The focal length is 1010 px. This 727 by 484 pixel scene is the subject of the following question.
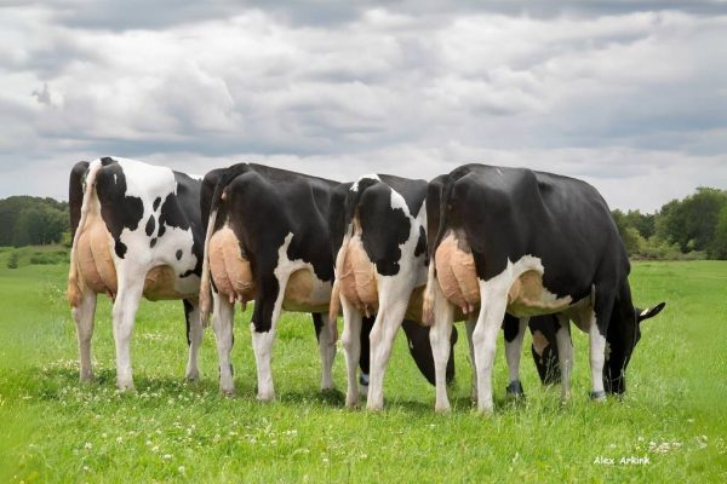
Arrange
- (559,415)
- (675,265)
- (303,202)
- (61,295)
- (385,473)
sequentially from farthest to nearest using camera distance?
1. (675,265)
2. (61,295)
3. (303,202)
4. (559,415)
5. (385,473)

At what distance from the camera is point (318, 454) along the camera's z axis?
9.62 m

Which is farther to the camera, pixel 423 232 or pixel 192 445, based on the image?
pixel 423 232

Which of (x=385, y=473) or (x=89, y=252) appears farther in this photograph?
(x=89, y=252)

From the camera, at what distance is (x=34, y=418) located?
10.9 m

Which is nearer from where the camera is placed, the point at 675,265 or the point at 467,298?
the point at 467,298

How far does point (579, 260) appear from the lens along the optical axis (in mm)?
13234

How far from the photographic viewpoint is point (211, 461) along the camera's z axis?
9.32 metres

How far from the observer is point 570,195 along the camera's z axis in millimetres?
13656

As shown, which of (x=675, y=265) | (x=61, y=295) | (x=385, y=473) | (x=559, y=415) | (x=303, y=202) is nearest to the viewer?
(x=385, y=473)

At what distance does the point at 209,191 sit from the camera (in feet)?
47.3

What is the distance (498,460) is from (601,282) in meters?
4.77

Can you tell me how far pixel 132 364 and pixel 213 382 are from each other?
2.43 metres

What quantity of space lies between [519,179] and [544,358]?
3.76 meters

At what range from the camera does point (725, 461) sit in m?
10.0

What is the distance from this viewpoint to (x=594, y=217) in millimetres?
13820

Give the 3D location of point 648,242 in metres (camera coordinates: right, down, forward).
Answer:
(17.25, 0.04, 61.16)

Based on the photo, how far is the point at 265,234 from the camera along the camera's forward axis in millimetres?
13703

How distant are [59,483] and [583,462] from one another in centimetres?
484

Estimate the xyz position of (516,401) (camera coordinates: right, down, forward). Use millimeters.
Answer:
(2076, 2158, 13695)

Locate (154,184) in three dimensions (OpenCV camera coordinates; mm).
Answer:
(-3010, -829, 14562)

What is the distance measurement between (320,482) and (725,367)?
12772mm

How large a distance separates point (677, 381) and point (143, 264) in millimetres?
8955
